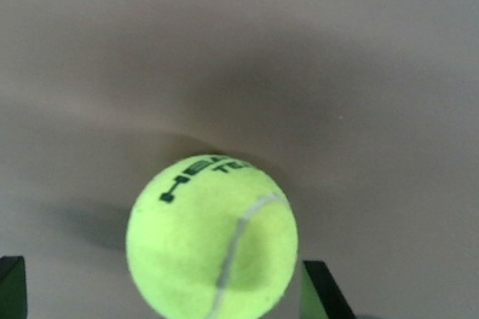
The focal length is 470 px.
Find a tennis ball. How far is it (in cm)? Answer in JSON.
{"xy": [212, 227], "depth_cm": 15.4}
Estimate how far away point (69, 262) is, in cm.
21.3
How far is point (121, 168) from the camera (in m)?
0.197
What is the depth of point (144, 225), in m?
0.163
